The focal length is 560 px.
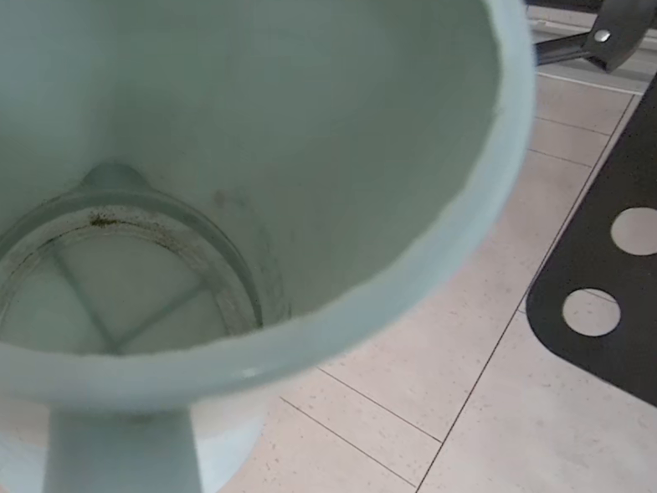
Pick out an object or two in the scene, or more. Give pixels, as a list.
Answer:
- pale blue watering can (113, 74)

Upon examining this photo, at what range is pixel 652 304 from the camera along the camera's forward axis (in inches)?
13.71

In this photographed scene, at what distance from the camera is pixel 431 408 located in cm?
49.0

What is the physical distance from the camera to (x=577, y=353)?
1.162ft

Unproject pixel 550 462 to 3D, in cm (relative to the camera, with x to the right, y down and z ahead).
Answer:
(14.0, 13.9, 47.2)

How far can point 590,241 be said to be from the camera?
0.359m

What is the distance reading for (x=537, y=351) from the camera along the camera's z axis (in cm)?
51.6

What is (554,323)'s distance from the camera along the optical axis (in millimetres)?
359

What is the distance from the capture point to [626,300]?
0.351 meters

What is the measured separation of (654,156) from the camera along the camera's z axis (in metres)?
0.355
